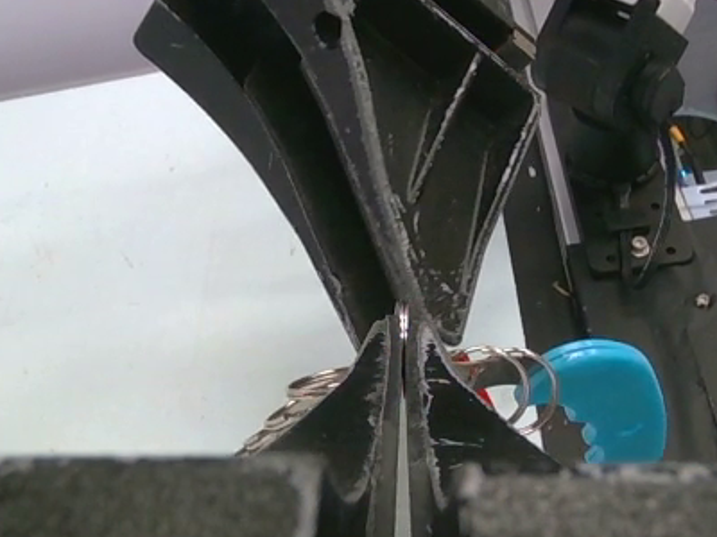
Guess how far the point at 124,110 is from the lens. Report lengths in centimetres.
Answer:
72.4 centimetres.
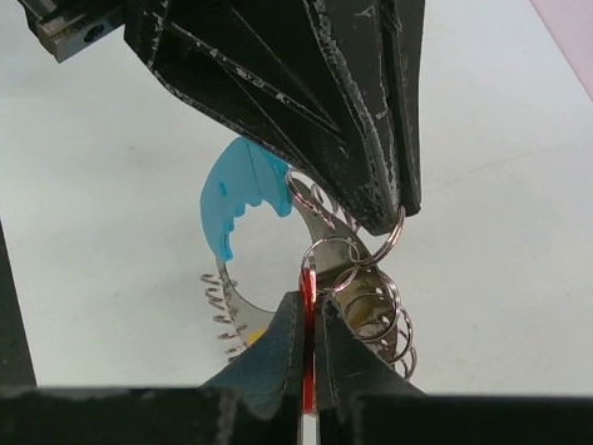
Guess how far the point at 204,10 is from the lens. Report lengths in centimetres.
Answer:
11.6 centimetres.
